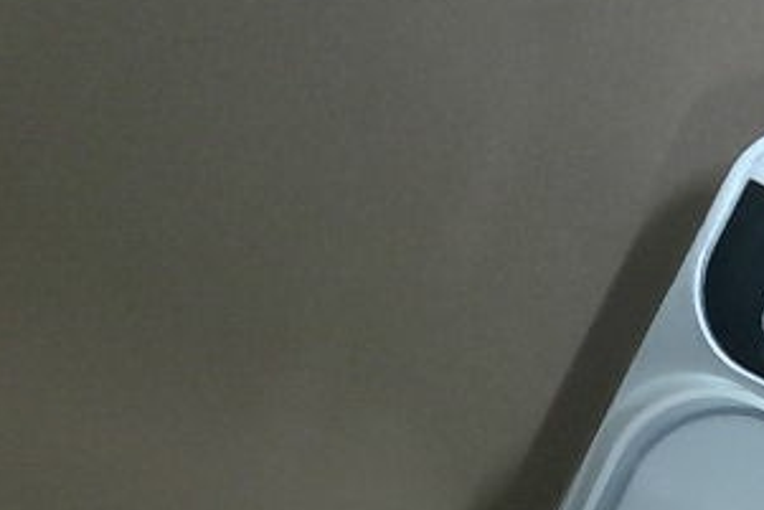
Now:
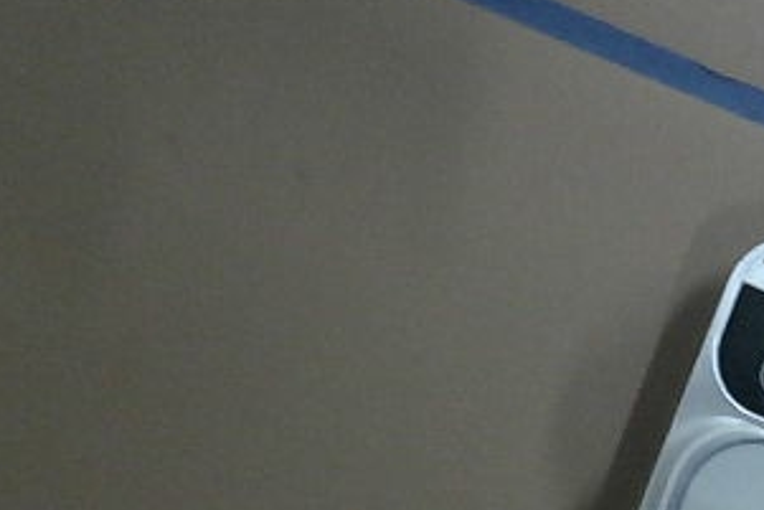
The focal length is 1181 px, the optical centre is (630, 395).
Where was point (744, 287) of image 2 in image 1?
[751, 186]
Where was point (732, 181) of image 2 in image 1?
[748, 38]
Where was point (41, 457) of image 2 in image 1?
out of view
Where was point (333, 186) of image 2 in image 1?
out of view
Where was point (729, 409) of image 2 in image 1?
[711, 363]
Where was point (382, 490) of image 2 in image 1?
[205, 436]
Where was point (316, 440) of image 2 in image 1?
[114, 355]
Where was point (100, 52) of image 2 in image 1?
out of view
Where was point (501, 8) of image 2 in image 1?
out of view
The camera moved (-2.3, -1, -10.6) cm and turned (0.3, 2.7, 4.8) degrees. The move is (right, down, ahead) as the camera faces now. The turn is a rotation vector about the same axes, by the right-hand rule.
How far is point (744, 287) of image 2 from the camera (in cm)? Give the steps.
Same point in image 1: (751, 186)
Lens distortion: small
With the camera's turn undone = (751, 186) rotated by (-0.3, -2.7, -4.8) degrees = (677, 186)
Parallax in y = 186 − 287 = -101 px
Pixels from centre = 186 − 395 = -209 px
Depth = (focal length × move down − pixels from centre × move ahead) ÷ parallax = (1181 × (-1) − (-209) × (-10.6)) ÷ (-101) = (-1181 − 2215.4) ÷ (-101) = -3396.4 ÷ (-101) = 33.6 cm
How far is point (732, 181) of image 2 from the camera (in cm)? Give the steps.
Same point in image 1: (748, 38)
Lens distortion: small
With the camera's turn undone = (748, 38) rotated by (-0.3, -2.7, -4.8) degrees = (662, 40)
Parallax in y = 40 − 181 = -141 px
Pixels from centre = 40 − 395 = -355 px
Depth = (focal length × move down − pixels from centre × move ahead) ÷ parallax = (1181 × (-1) − (-355) × (-10.6)) ÷ (-141) = (-1181 − 3763) ÷ (-141) = -4944 ÷ (-141) = 35.1 cm
